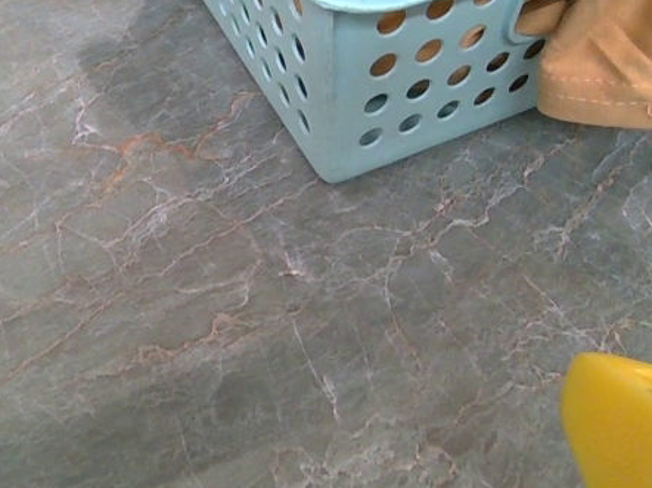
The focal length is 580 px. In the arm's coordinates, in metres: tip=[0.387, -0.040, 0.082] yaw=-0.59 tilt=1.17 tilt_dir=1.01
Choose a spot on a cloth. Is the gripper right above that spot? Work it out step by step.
Cloth: pixel (642, 55)
Spot straight below the gripper: (294, 481)
Error right in the picture ≈ 0.100 m
Error up in the picture ≈ 0.090 m
Picture right, in the arm's axes = (cos(yaw), sin(yaw)) = (cos(-0.59), sin(-0.59)) = (0.831, -0.556)
Picture up, in the arm's axes = (-sin(yaw), cos(yaw)) = (0.556, 0.831)
Move = error right × picture right + error up × picture up = 0.100 × (0.831, -0.556) + 0.090 × (0.556, 0.831) = (0.133, 0.019) m
Target = tip + move = (0.387, -0.040) + (0.133, 0.019) = (0.520, -0.021) m
Distance to move = √(0.133² + 0.019²) = 0.134 m
Lined up (within 0.02 m)? 0.134 ≥ 0.02, so no
